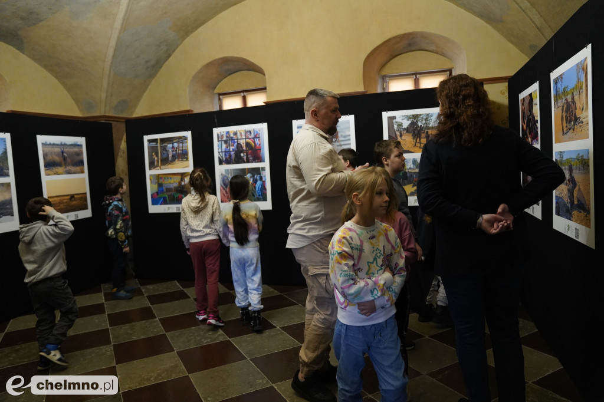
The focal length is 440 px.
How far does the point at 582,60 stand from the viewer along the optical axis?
2670 millimetres

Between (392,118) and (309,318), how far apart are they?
3532 mm

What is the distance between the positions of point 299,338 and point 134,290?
3369 millimetres

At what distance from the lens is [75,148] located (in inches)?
269

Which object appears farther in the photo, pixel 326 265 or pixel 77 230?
pixel 77 230

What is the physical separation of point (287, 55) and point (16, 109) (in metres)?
4.83

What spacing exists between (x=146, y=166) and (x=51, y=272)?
3.58 m

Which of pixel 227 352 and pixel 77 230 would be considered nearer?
pixel 227 352

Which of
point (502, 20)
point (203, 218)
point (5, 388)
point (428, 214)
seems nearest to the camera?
point (428, 214)

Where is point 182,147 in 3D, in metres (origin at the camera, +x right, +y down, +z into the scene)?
(-1.93, -0.86, 7.06)

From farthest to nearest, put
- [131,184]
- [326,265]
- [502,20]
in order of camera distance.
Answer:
1. [131,184]
2. [502,20]
3. [326,265]

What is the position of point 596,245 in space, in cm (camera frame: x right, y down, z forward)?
(172, 26, 255)

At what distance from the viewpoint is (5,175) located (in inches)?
222

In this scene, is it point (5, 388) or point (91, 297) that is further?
point (91, 297)

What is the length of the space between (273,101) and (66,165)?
11.5ft

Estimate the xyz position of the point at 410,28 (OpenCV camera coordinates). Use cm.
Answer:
(175, -278, 703)

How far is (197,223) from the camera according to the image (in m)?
4.82

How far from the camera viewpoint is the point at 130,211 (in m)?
8.32

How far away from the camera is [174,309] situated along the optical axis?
219 inches

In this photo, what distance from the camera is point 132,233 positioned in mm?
7559

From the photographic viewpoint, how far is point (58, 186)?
6.46 m

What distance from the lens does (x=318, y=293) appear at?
301 centimetres

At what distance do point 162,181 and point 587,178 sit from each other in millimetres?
6061
